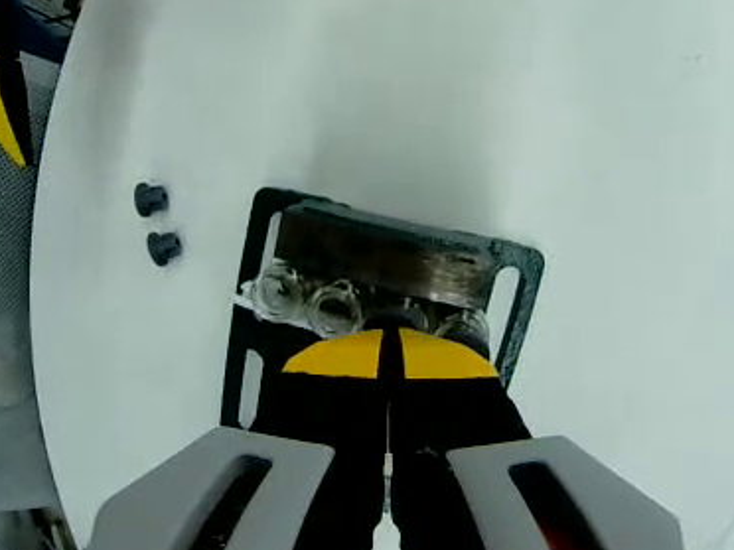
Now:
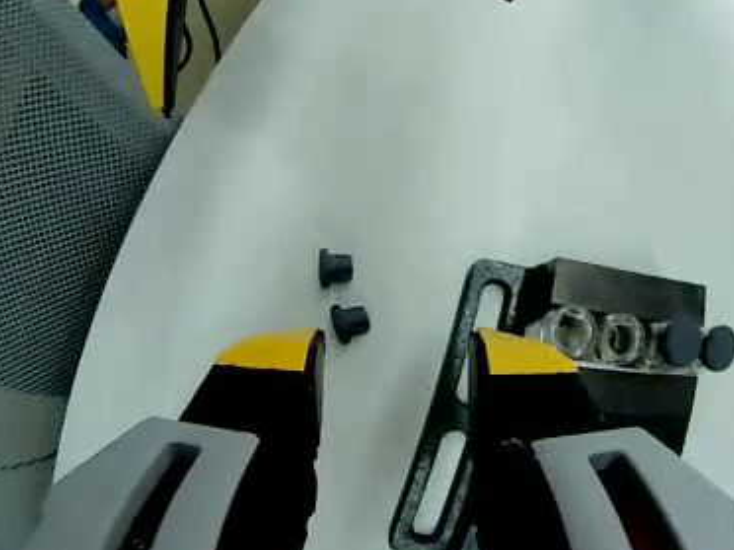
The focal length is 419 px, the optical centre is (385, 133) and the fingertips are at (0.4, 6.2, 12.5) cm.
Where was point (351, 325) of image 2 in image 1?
[165, 250]
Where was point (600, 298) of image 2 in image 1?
[328, 263]
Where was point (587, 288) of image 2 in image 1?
[310, 249]
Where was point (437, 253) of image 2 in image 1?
[244, 181]
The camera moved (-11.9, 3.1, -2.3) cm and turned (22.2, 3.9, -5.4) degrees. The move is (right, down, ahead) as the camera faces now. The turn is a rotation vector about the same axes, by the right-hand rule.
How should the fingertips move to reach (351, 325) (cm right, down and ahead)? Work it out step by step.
Match in image 1: (165, 250)
Lens distortion: too large to triangulate
Estimated depth ≈ 16.5 cm
Right of the camera ≈ -1.4 cm
Down from the camera ≈ 8.2 cm
From the fingertips = (right, down, depth) - fingertips = (-1.4, 8.2, 16.5) - (0.4, 6.2, 12.5) = (-1.8, 2.0, 4.0) cm
Between the fingers? no
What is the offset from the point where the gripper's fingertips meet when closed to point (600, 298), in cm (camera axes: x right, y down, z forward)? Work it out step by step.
Match in image 1: (328, 263)
Lens distortion: too large to triangulate
Estimated depth ≈ 13.7 cm
Right of the camera ≈ 8.3 cm
Down from the camera ≈ 6.4 cm
From the fingertips = (right, down, depth) - fingertips = (8.3, 6.4, 13.7) - (0.4, 6.2, 12.5) = (7.9, 0.2, 1.2) cm
Between the fingers? no
